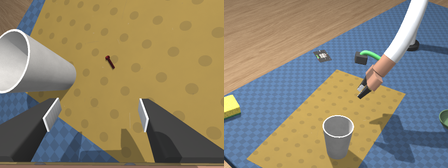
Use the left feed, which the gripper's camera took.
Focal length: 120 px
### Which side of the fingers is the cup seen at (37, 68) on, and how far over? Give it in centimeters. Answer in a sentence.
The side-to-side move that centers the gripper on the cup seen at (37, 68) is 8.7 centimeters left.

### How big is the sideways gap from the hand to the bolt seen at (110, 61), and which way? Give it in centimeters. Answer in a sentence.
Measured left/right from the fingertips, the bolt seen at (110, 61) sits 0.6 centimeters right.

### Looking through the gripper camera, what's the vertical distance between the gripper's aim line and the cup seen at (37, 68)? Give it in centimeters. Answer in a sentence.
In the gripper frame, the vertical correction needed to align with the cup seen at (37, 68) is 0.5 centimeters up.

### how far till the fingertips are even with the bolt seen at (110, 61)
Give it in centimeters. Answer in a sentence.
Ignoring sideways offset, the bolt seen at (110, 61) is ahead of the fingertips along the tool axis by 13.2 centimeters.

